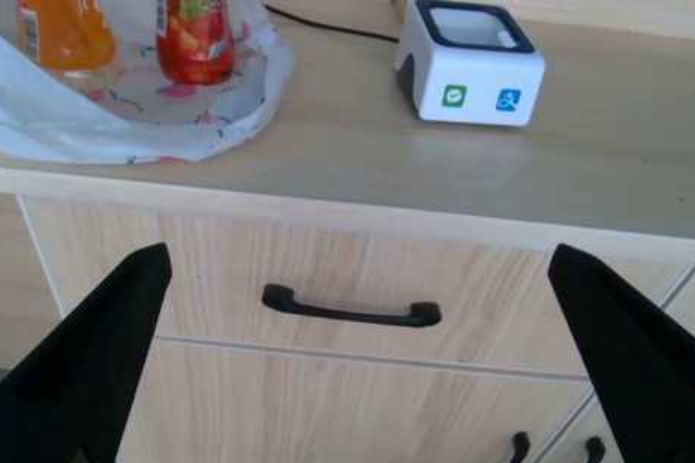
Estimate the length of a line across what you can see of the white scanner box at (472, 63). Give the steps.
Real size: about 12.6 cm
Edge pixels: (396, 57), (544, 69)
Size in pixels = sqrt((544 - 396)^2 + (69 - 57)^2) = 148 px
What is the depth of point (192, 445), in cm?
51.1
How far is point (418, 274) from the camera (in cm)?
34.1
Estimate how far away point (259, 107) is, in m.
0.329
